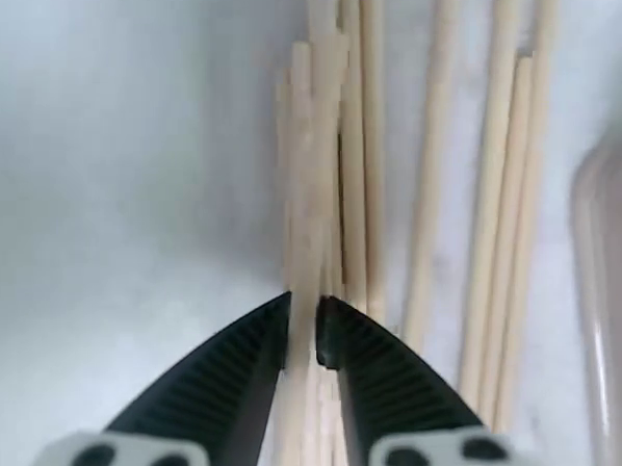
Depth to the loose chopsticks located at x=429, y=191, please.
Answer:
The distance from the camera to the loose chopsticks located at x=429, y=191 comes out to 0.139 m.
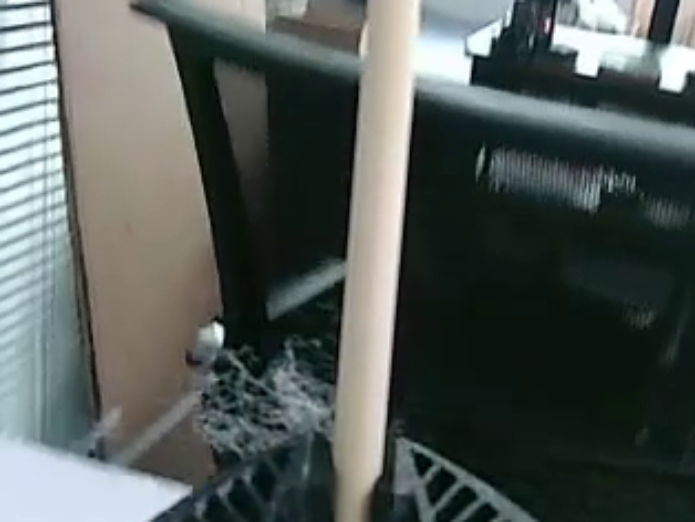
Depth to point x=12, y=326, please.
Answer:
The distance from the camera to point x=12, y=326 comes out to 1.158 m.
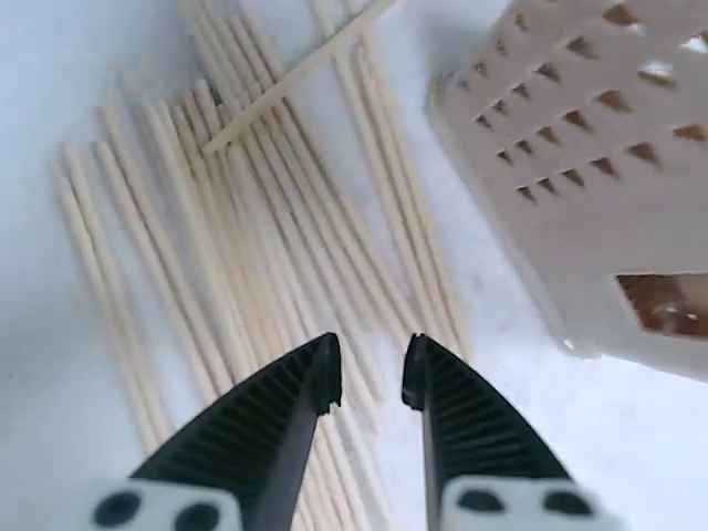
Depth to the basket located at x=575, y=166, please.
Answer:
The distance from the camera to the basket located at x=575, y=166 comes out to 0.168 m.
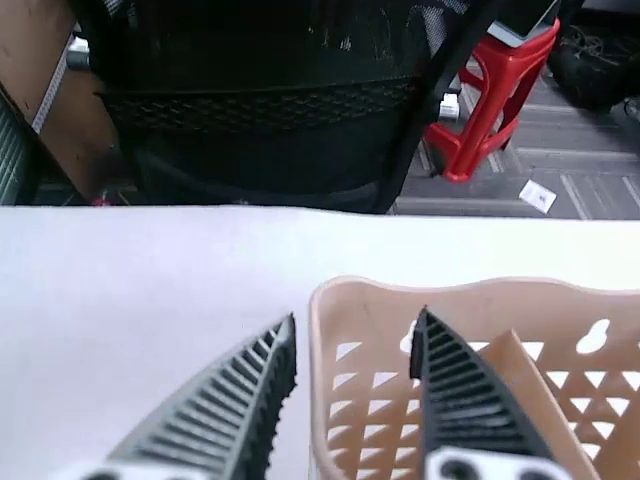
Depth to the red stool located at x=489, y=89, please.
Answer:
The distance from the camera to the red stool located at x=489, y=89 comes out to 1.219 m.
